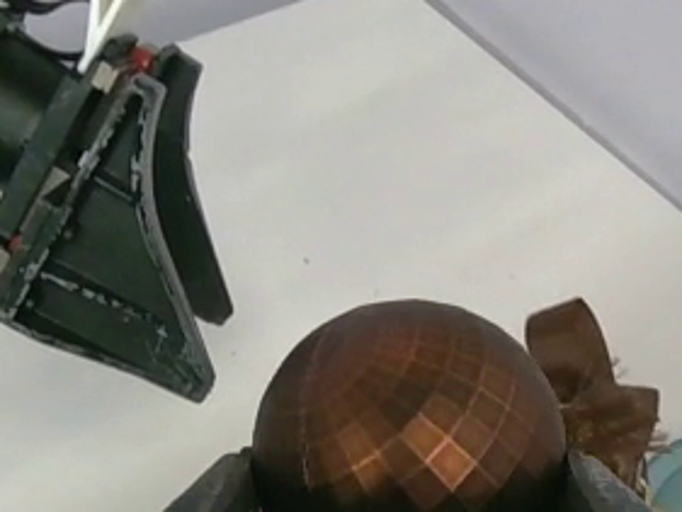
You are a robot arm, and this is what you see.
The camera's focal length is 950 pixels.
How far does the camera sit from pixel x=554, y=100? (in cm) 87.5 cm
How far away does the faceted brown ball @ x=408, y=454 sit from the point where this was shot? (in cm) 12.4 cm
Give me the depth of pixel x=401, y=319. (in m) 0.139 m
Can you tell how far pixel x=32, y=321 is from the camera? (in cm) 35.4 cm
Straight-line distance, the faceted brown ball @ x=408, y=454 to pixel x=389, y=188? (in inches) 24.9 in
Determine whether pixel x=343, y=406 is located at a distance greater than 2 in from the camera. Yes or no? yes
